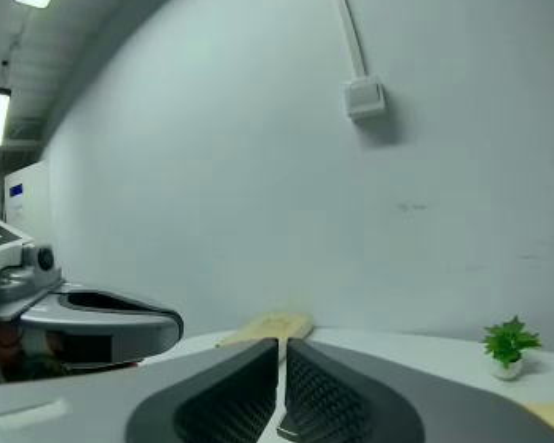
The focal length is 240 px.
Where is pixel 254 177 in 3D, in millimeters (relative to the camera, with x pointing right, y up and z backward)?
(-68, 129, -700)

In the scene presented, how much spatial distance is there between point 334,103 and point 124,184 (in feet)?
3.450

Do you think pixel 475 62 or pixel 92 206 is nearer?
pixel 475 62

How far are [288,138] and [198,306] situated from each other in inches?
27.72

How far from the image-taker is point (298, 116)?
2.009 feet

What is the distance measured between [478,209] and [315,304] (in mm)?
477

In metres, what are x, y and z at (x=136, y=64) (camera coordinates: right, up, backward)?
(-0.701, 0.783, -0.981)

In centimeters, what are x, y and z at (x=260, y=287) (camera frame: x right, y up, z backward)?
(-5.3, -20.5, -72.9)

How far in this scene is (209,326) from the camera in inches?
34.42

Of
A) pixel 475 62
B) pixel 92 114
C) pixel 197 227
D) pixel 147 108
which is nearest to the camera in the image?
pixel 475 62

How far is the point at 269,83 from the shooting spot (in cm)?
64.2

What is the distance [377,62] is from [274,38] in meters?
0.321

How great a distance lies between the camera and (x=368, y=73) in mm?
512

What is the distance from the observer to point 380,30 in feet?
1.574

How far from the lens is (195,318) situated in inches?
35.95

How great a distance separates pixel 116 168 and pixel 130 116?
283 millimetres

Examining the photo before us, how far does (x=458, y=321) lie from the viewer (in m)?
0.457

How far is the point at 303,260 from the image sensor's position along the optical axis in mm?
649

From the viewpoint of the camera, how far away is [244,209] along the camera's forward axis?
729 mm

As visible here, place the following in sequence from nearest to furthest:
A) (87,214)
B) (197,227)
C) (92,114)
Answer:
(197,227) → (92,114) → (87,214)

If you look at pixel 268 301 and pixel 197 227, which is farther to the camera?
pixel 197 227

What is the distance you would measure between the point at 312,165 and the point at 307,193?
2.97 inches

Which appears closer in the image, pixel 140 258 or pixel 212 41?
pixel 212 41
